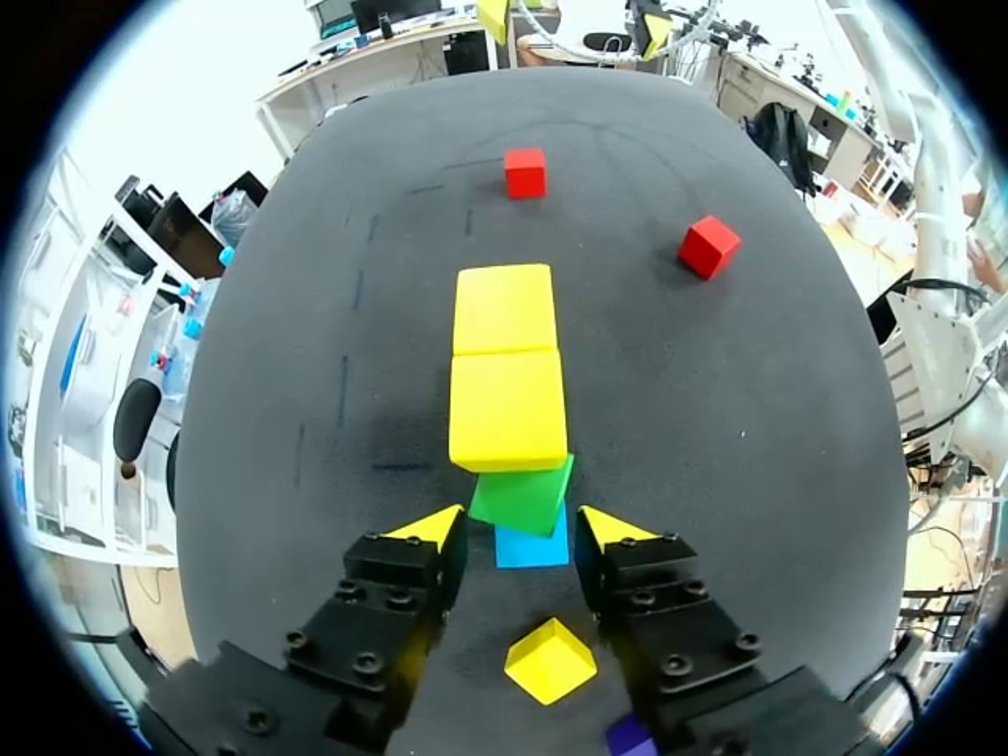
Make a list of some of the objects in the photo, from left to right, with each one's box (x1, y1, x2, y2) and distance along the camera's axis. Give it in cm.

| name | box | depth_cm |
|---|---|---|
| yellow cube | [449, 350, 567, 472] | 8.6 |
| yellow cube | [454, 265, 558, 356] | 9.8 |
| green cube | [469, 455, 573, 537] | 10.6 |
| blue cube | [495, 502, 570, 569] | 12.6 |
| red cube | [504, 148, 547, 200] | 21.1 |
| red cube | [679, 216, 742, 279] | 17.9 |

